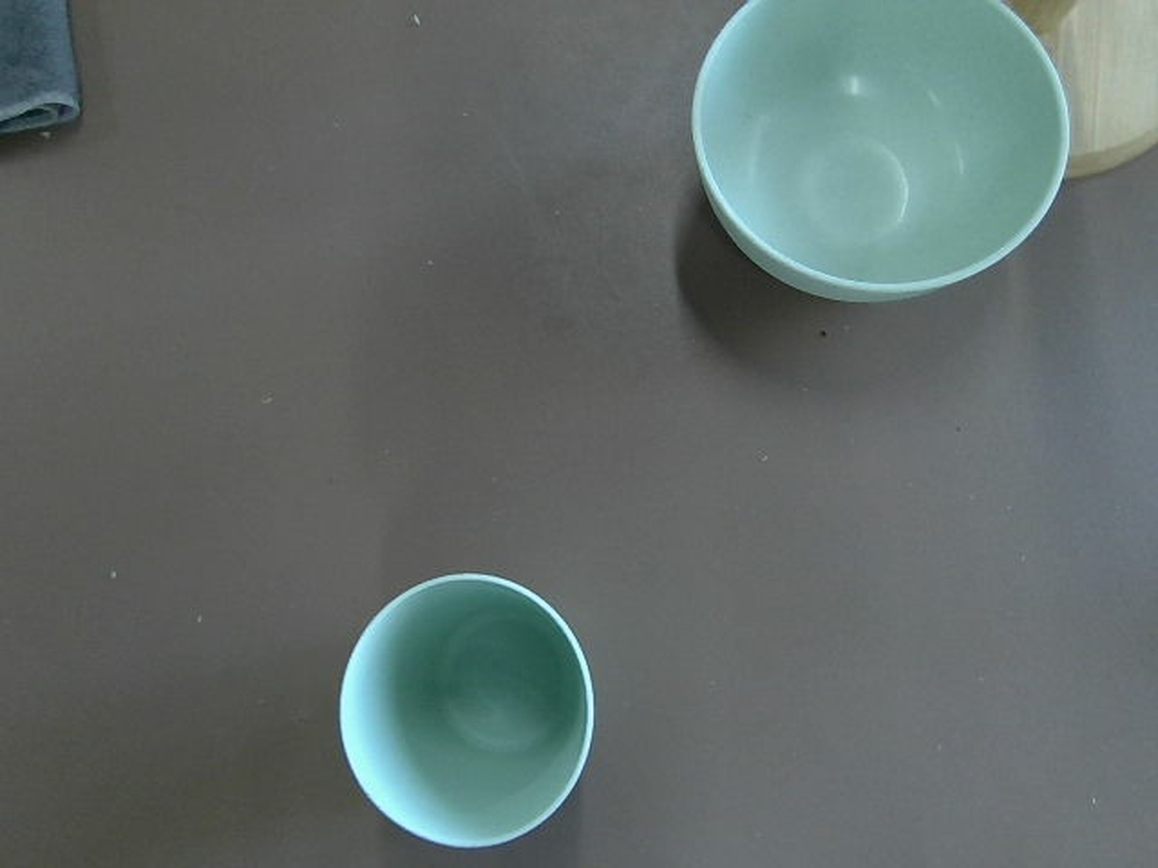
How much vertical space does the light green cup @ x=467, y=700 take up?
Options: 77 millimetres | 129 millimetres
77 millimetres
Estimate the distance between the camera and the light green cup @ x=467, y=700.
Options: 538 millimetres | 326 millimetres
326 millimetres
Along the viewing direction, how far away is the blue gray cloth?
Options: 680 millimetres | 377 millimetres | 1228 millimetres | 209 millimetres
377 millimetres
